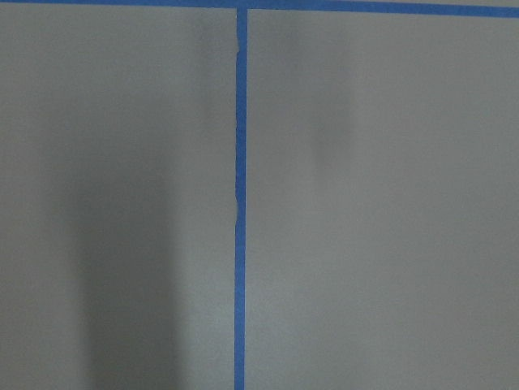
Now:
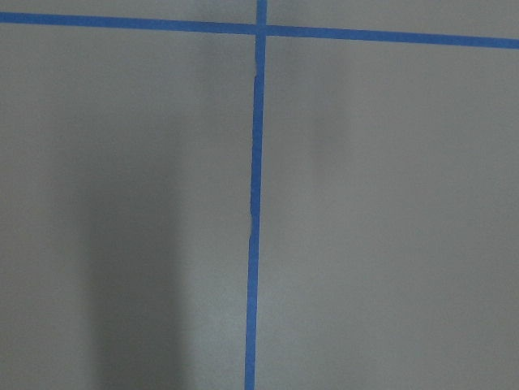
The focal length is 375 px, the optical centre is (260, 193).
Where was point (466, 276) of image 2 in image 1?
[463, 259]
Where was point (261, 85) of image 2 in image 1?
[244, 62]
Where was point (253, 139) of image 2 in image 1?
[237, 120]
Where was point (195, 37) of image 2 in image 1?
[173, 12]
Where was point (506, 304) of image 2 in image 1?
[504, 287]
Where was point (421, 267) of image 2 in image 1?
[415, 251]
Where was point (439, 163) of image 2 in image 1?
[433, 142]
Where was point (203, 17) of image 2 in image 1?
out of view
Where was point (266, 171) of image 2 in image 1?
[251, 154]
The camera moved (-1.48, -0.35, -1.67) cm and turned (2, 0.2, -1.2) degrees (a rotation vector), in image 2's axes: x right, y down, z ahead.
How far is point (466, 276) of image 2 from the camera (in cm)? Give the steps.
Match in image 1: (463, 259)
Lens distortion: small
With the camera's turn undone = (463, 259) rotated by (-2, -0.2, 1.2) degrees = (461, 277)
Parallax in x = 461 − 466 = -5 px, too small to triangulate
Depth by eye ≈ 38.6 cm
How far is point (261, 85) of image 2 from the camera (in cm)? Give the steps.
Match in image 1: (244, 62)
Lens distortion: small
With the camera's turn undone = (244, 62) rotated by (-2, -0.2, 1.2) degrees = (245, 76)
Parallax in x = 245 − 261 = -16 px
Pixels from centre = 245 − 260 = -15 px
Depth = (focal length × move right − pixels from centre × move ahead) / parallax = (375 × (-1.48) − (-15) × (-1.67)) / (-16) = (-555 − 25.05) / (-16) = -580.05 / (-16) = 36.3 cm
